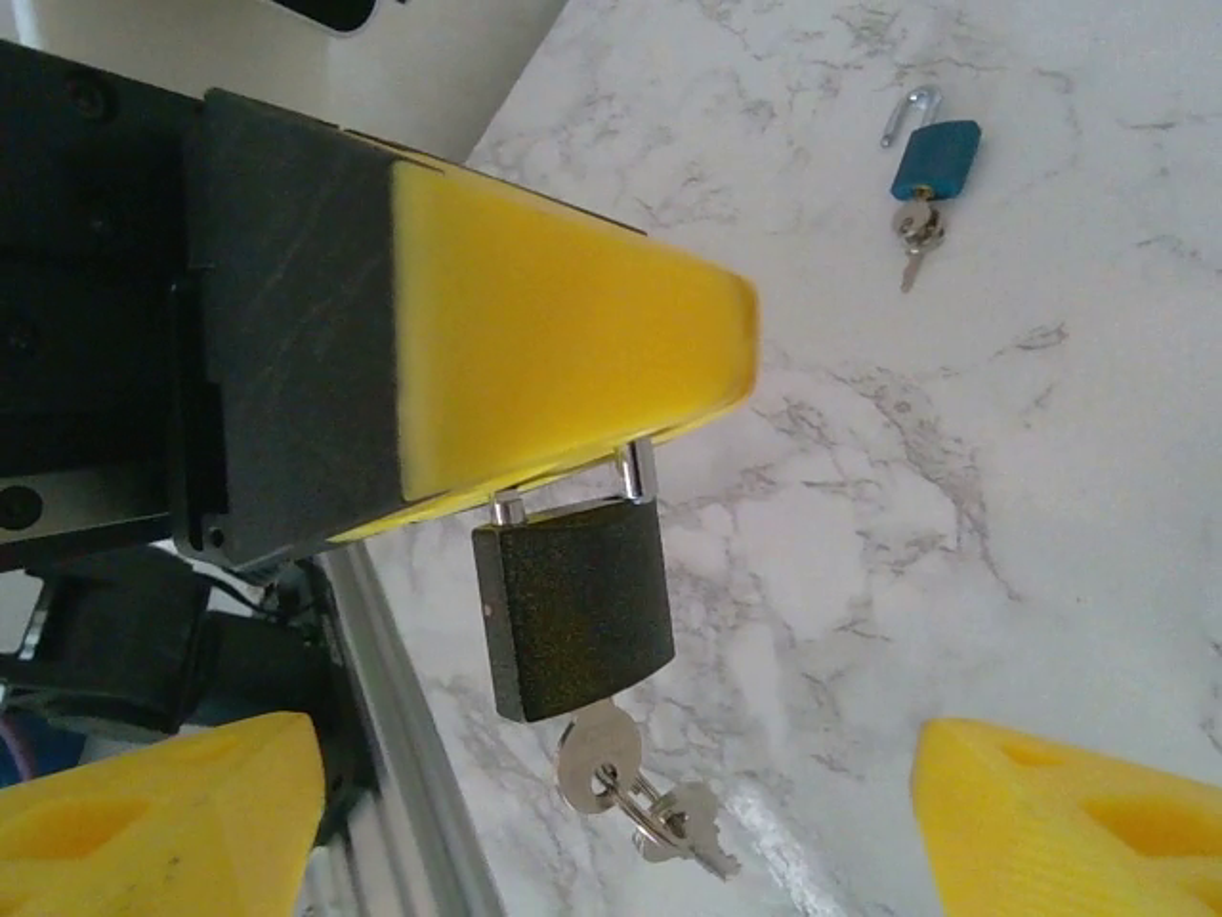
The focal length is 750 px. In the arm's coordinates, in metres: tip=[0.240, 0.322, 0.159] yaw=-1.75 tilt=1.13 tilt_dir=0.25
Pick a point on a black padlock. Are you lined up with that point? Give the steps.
Black padlock: at (575, 597)
Spot straight below the gripper: (1000, 833)
Offset right in the picture ~ -0.006 m
Offset up in the picture ~ 0.021 m
Picture right, in the arm's axes = (cos(yaw), sin(yaw)) = (cos(-1.75), sin(-1.75)) = (-0.178, -0.984)
Picture up, in the arm's axes = (-sin(yaw), cos(yaw)) = (0.984, -0.178)
Move = offset right * picture right + offset up * picture up = -0.006 * (-0.178, -0.984) + 0.021 * (0.984, -0.178) = (0.022, 0.002) m
Goal = tip + move = (0.240, 0.322) + (0.022, 0.002) = (0.262, 0.324) m
Distance to move = sqrt(0.022**2 + 0.002**2) = 0.022 m
Lined up (within 0.02 m)? 0.022 >= 0.02, so no
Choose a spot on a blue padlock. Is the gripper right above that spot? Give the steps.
Blue padlock: at (940, 153)
Spot straight below the gripper: (1000, 833)
Offset right in the picture ~ 0.039 m (as if seen from straight overhead; perspective puts the point's pixel left of the landing spot)
Offset up in the picture ~ 0.208 m
Picture right, in the arm's axes = (cos(yaw), sin(yaw)) = (cos(-1.75), sin(-1.75)) = (-0.178, -0.984)
Picture up, in the arm's axes = (-sin(yaw), cos(yaw)) = (0.984, -0.178)
Move = offset right * picture right + offset up * picture up = 0.039 * (-0.178, -0.984) + 0.208 * (0.984, -0.178) = (0.198, -0.075) m
Goal = tip + move = (0.240, 0.322) + (0.198, -0.075) = (0.438, 0.247) m
Distance to move = sqrt(0.198**2 + (-0.075)**2) = 0.212 m
Lined up (within 0.02 m)? 0.212 >= 0.02, so no
